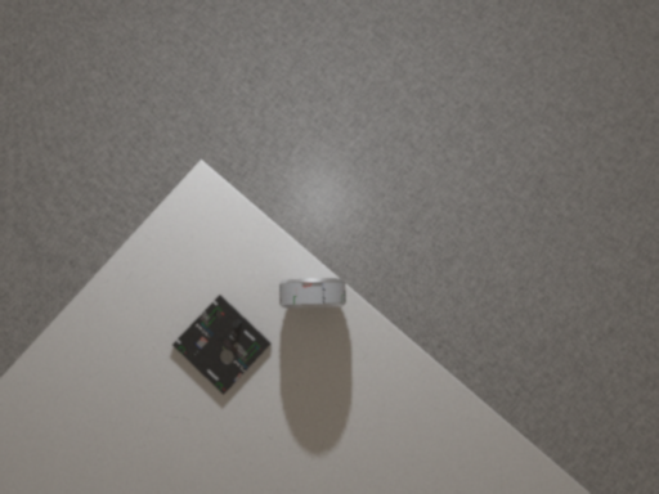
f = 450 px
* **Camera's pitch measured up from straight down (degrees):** 6
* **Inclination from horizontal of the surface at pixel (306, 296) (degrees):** 8
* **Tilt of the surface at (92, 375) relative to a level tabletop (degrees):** 0
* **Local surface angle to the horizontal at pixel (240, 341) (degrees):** 0
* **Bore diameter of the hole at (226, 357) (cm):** 2
